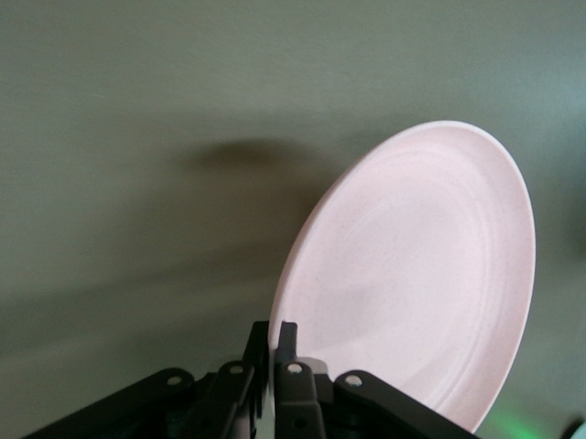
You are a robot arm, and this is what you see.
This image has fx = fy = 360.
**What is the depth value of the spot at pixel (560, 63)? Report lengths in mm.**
Depth: 367 mm.

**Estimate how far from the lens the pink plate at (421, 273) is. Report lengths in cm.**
It's about 22.3 cm away.

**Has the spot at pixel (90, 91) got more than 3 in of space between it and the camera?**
yep

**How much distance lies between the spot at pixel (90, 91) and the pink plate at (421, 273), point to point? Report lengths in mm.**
Roughly 214 mm.

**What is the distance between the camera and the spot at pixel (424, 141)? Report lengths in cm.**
Roughly 18.7 cm.

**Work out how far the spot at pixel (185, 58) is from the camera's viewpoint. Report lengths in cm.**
Close to 19.8 cm.

